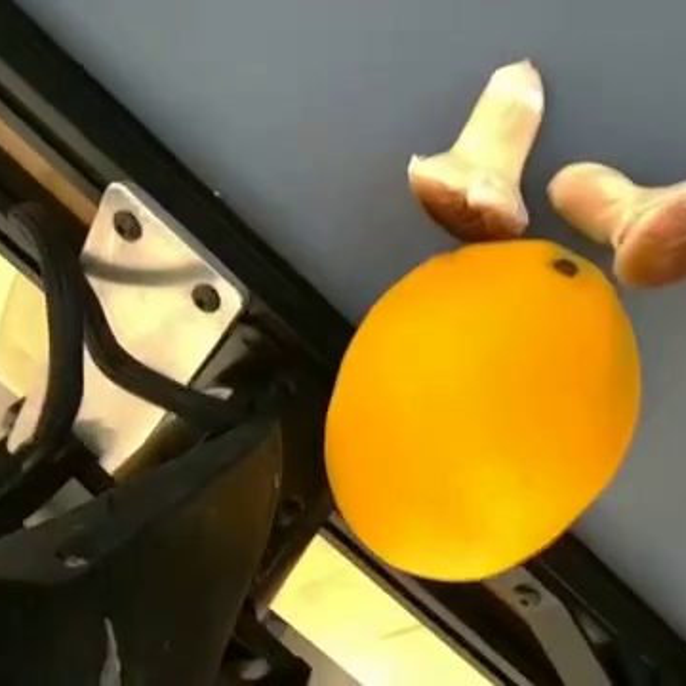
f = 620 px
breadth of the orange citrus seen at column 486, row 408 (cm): 6.7
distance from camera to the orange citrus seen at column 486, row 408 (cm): 11.7
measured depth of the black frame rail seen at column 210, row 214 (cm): 19.4
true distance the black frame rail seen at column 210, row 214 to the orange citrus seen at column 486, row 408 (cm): 12.3
